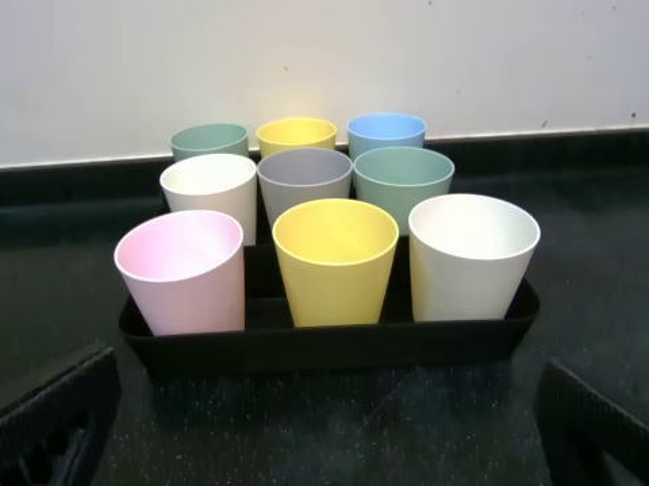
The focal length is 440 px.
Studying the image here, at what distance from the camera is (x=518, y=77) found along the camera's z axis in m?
0.474

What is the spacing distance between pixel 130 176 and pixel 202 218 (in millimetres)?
262

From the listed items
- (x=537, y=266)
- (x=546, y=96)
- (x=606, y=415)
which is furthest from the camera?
(x=546, y=96)

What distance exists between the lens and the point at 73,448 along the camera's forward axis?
0.081 m

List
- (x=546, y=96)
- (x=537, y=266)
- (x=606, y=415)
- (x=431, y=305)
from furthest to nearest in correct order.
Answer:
1. (x=546, y=96)
2. (x=537, y=266)
3. (x=431, y=305)
4. (x=606, y=415)

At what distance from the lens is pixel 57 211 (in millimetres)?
495

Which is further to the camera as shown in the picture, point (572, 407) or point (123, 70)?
point (123, 70)

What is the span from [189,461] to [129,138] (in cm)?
37.3

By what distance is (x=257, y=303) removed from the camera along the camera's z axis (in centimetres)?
34.4

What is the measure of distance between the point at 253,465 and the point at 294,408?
0.041 m

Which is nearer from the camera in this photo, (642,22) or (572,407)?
(572,407)

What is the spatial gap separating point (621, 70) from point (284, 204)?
1.346 ft

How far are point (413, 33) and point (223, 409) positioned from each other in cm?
39.0

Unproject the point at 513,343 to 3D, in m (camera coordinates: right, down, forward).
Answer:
(0.118, 0.063, 0.280)

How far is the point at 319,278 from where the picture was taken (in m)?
0.245

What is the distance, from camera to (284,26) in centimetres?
43.2

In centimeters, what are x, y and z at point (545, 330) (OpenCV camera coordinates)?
(15.5, 6.1, 31.4)

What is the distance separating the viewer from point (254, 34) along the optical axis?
0.435 meters

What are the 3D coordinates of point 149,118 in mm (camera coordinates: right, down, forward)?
(-193, -138, 472)

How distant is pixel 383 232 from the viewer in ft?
0.921

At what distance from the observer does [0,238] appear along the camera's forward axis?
0.450 meters

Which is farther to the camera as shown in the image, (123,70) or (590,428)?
(123,70)

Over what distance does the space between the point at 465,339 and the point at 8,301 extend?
0.368 m
